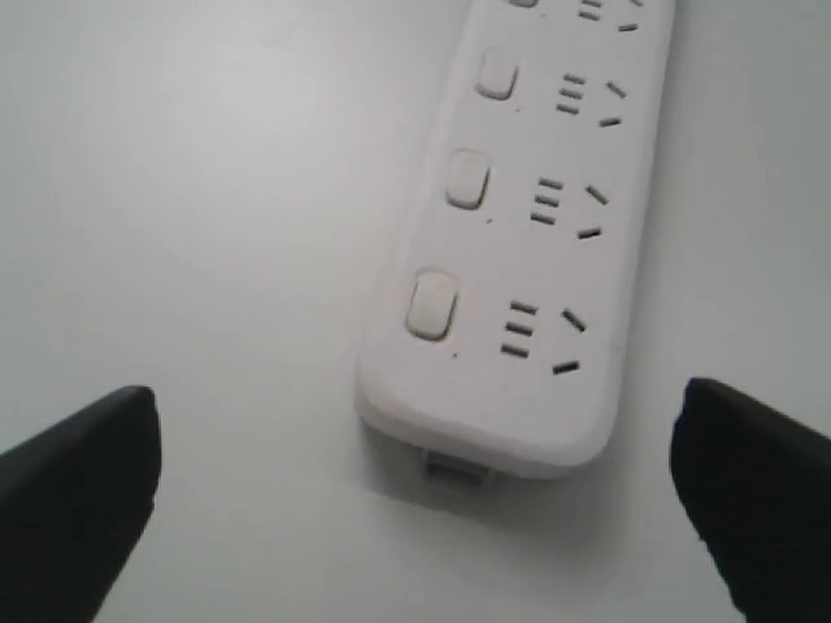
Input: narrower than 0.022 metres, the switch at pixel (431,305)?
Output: yes
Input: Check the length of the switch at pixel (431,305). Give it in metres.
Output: approx. 0.019 metres
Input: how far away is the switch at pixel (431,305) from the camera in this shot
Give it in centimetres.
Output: approx. 16.8 centimetres
